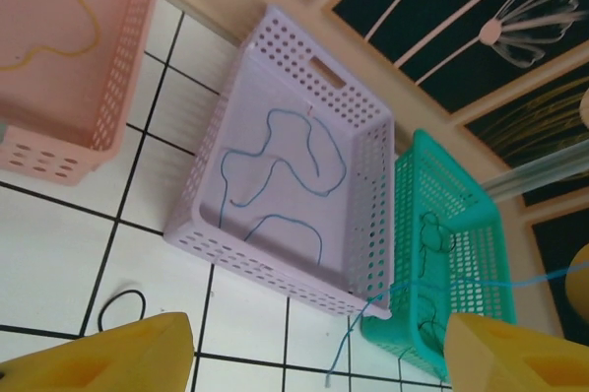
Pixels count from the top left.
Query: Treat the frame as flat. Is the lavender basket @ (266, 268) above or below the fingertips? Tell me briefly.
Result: In the frame, the lavender basket @ (266, 268) is above the fingertips.
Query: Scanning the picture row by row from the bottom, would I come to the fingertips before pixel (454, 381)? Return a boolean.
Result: False.
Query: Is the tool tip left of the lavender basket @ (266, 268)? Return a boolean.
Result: false
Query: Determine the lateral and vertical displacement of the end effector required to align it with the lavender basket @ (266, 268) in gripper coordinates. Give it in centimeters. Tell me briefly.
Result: Move 4.8 centimeters left and 16.1 centimeters down.
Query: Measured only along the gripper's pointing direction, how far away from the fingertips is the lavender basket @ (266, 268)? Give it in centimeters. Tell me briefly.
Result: The lavender basket @ (266, 268): 23.1 centimeters.
